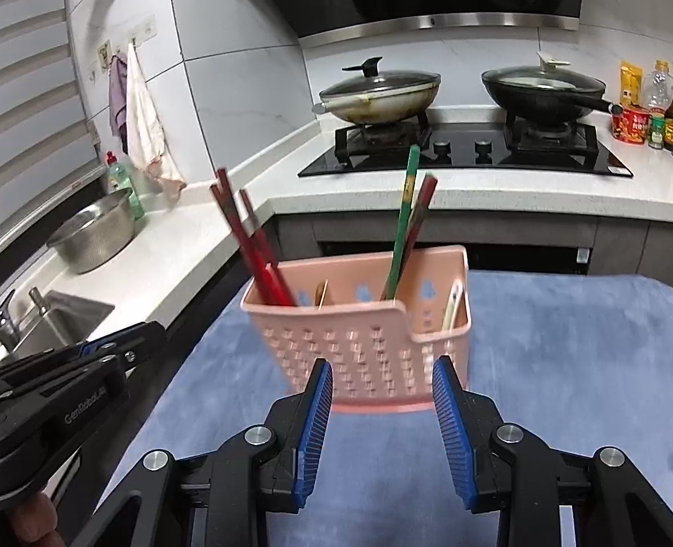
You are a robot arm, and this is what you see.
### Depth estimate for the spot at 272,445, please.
0.077 meters

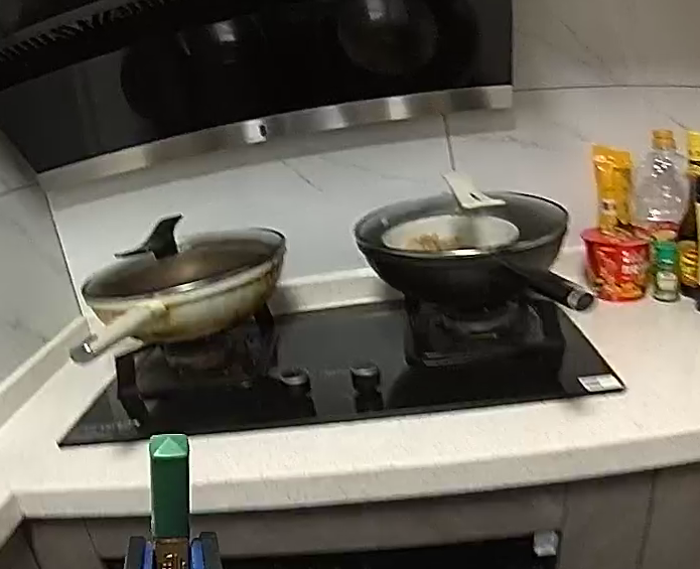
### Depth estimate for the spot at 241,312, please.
0.880 meters

